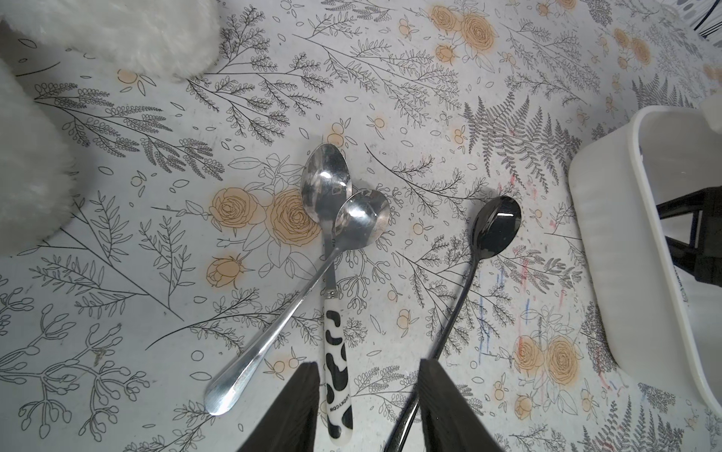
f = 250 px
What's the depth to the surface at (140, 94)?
0.165 m
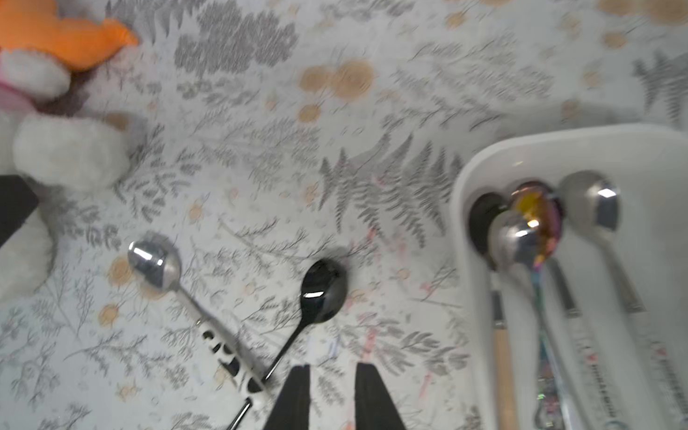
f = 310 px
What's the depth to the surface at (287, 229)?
0.288 m
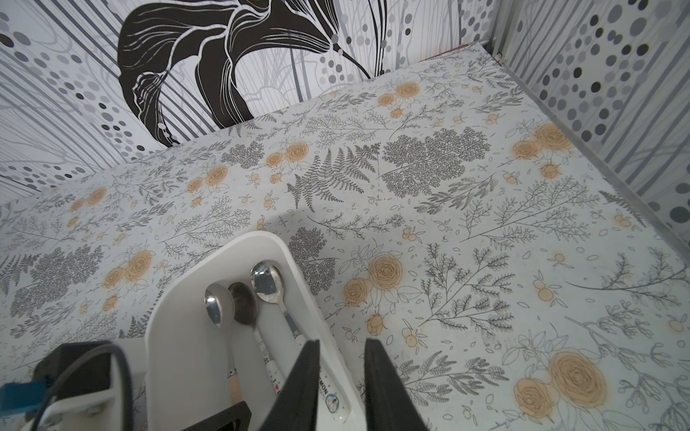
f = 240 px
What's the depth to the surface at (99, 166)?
0.491 m
